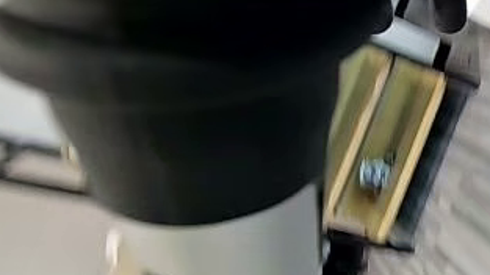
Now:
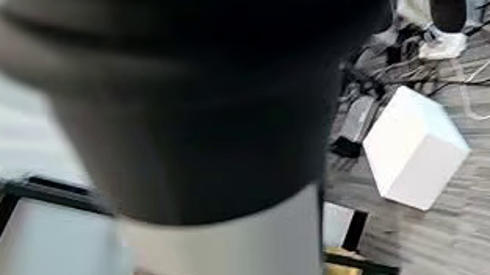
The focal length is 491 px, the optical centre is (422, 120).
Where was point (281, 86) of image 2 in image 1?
on the gripper
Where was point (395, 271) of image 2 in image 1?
[475, 84]
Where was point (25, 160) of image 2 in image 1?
out of view
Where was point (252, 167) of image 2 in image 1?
on the gripper
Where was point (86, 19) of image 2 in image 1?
on the gripper
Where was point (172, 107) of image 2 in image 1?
on the gripper
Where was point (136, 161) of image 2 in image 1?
on the gripper
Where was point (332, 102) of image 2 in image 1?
on the gripper
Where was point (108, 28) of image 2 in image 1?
on the gripper
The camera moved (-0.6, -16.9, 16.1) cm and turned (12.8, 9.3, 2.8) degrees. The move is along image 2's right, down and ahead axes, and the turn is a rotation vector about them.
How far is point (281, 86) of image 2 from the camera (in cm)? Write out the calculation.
Same point in image 1: it moves with the camera, so can't triangulate
Depth ≈ 5.7 cm
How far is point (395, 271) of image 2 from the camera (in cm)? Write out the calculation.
Same point in image 1: (475, 84)
Lens distortion: small
Without the rotation = (475, 84) rotated by (-12.8, -9.3, -2.8) degrees = (396, 194)
Parallax in y = 194 - 271 = -77 px
Pixels from centre = 194 - 120 = 74 px
Depth = (focal length · move down - pixels from centre · move ahead) / parallax = (491 · (-16.9) - 74 · 16.1) / (-77) = (-8297.9 - 1191.4) / (-77) = -9489.3 / (-77) = 123.2 cm
